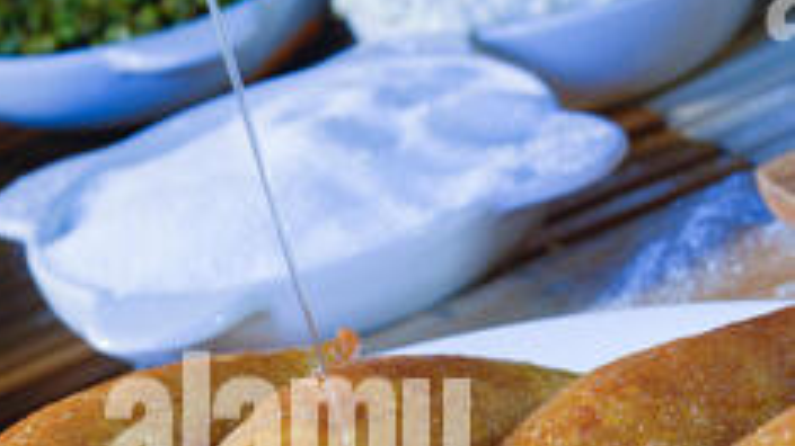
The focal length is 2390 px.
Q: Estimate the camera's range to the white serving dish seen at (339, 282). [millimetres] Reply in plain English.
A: The range from the camera to the white serving dish seen at (339, 282) is 597 millimetres.
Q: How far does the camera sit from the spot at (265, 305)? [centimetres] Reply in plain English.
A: Relative to the camera, the spot at (265, 305) sits at a depth of 59.3 centimetres.
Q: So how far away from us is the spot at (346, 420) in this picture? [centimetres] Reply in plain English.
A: In camera coordinates, the spot at (346, 420) has a depth of 45.6 centimetres.
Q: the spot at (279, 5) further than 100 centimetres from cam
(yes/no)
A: no
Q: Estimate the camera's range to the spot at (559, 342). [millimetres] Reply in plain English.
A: The distance between the lens and the spot at (559, 342) is 514 millimetres.
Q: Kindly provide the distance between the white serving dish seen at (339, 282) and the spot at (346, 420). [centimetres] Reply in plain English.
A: The distance from the white serving dish seen at (339, 282) to the spot at (346, 420) is 14.6 centimetres.
